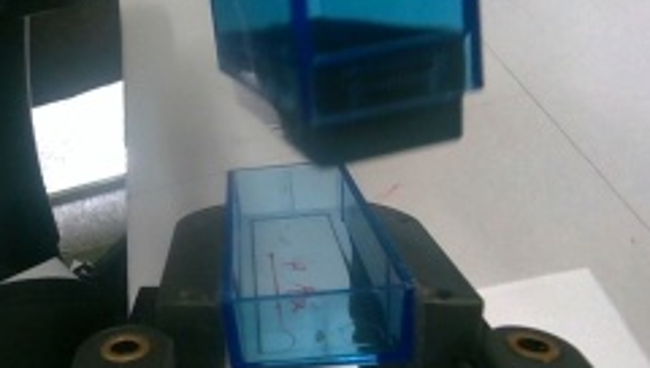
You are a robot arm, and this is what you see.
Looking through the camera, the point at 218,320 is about 7.5 centimeters away.
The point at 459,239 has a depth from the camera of 23.9 centimeters.
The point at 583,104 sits 28.7 centimeters from the camera.
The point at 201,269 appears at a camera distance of 8.4 centimeters.
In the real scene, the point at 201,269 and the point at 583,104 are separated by 24.8 centimeters, point to point.
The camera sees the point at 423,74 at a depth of 6.8 centimeters.
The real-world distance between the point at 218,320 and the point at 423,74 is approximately 3.9 centimeters.
